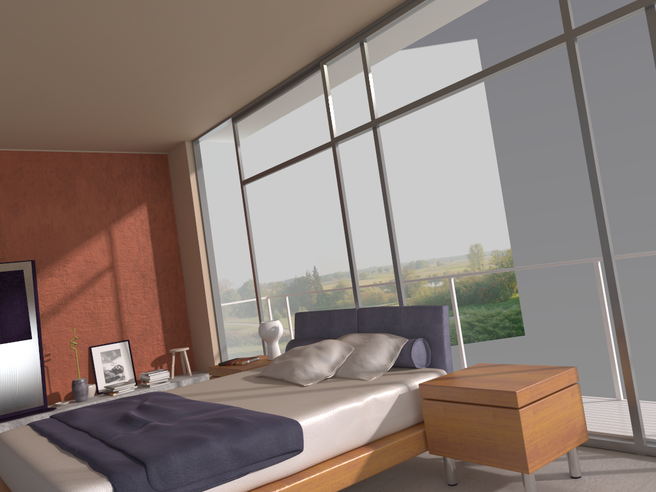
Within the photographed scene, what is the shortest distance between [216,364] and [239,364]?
6.63 feet

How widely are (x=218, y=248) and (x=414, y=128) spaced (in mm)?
9759

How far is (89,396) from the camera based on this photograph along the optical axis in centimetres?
634

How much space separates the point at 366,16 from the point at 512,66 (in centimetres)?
131

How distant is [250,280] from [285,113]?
17863 millimetres

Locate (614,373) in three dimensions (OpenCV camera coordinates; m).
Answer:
(2.01, 0.90, 3.99)

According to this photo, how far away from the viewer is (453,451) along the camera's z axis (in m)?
2.99

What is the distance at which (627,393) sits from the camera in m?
3.17

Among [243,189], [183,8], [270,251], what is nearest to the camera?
[183,8]

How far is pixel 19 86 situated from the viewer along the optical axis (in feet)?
15.5

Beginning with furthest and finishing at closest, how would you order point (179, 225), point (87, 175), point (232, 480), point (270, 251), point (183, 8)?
point (270, 251) > point (179, 225) > point (87, 175) > point (183, 8) > point (232, 480)

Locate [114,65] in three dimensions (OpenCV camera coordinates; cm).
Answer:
(-172, -146, 459)

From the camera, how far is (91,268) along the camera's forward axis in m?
6.75

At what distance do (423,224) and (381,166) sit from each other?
64.3ft

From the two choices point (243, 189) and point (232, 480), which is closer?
point (232, 480)

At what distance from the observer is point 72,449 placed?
270 cm

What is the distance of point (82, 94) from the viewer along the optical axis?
510cm

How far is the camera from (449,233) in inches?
938

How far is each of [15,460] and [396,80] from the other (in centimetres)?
2329

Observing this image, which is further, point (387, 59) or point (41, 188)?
point (387, 59)

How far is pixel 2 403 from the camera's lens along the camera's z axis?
561 centimetres

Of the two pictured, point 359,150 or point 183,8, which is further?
point 359,150

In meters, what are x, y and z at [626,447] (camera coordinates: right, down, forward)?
(1.68, 1.13, 3.20)
